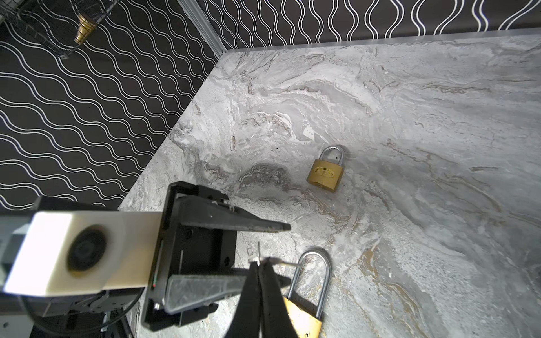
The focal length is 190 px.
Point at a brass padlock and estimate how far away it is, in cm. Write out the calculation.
Position in the image: (325, 173)
Endpoints: (314, 161), (342, 173)
Apparent size = √((342 − 314)² + (173 − 161)²) = 30 px
Actual size ≈ 4.7 cm
Depth = focal length × actual size / apparent size = 190 × 4.7 / 30 = 29.8 cm
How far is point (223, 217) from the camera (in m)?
0.136
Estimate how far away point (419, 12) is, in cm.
35.0
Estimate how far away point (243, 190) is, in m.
0.388
